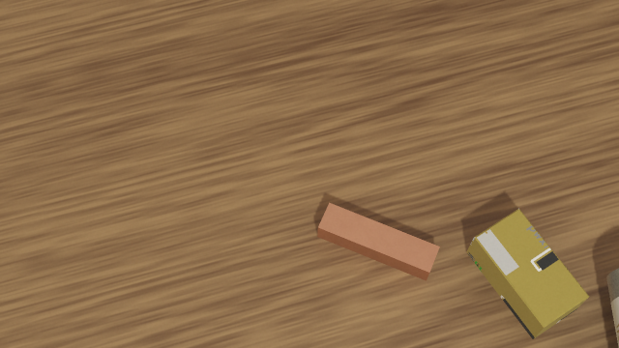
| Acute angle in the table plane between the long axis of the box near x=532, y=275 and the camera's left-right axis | 57° |
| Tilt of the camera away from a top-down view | 24° |
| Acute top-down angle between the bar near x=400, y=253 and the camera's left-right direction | 23° |
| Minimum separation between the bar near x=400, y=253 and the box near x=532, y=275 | 0.02 metres |
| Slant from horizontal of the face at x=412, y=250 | 0° |
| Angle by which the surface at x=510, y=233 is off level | 0° |
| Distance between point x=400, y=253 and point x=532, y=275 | 0.07 metres |
